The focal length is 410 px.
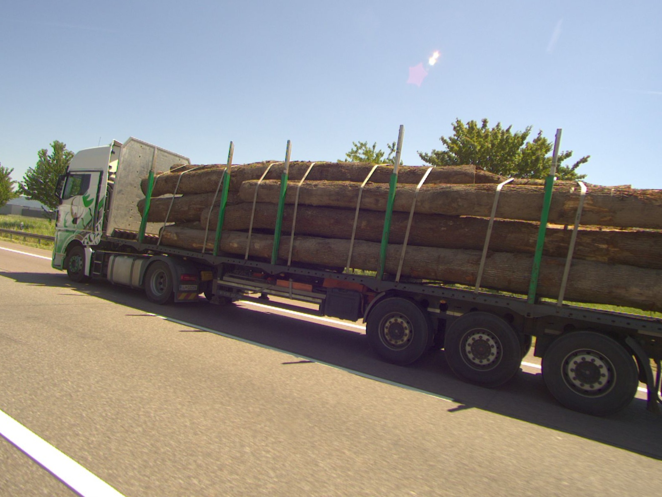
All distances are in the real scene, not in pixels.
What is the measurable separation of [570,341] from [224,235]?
6519 mm

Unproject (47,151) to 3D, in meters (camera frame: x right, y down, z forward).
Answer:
(-24.10, -7.96, 34.45)

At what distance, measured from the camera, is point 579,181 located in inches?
260

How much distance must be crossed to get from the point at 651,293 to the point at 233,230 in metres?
7.02

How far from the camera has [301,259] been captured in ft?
25.0

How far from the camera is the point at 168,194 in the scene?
401 inches

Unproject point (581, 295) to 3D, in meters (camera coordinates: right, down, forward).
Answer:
(3.32, 0.61, 5.46)

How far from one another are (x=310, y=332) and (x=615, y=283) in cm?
519

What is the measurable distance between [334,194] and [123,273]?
6157mm

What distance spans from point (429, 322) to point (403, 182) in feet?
7.75

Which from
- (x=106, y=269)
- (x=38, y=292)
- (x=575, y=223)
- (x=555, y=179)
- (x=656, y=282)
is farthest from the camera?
(x=106, y=269)

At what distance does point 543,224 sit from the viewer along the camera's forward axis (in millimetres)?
5991

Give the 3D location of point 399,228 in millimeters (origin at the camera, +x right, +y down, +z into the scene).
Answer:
(1133, -320, 6837)

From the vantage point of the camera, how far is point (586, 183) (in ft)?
21.3

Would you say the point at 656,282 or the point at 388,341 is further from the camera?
the point at 388,341

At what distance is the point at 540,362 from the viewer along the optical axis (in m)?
5.56

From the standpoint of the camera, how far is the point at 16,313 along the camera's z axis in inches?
253

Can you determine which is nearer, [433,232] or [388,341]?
[433,232]

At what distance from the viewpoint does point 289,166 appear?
27.1 ft

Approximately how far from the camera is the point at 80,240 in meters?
11.0

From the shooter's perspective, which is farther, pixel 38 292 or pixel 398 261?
pixel 38 292

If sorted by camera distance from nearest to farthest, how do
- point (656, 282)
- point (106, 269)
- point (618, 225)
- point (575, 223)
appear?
point (656, 282), point (618, 225), point (575, 223), point (106, 269)

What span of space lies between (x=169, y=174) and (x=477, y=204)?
8.08 m
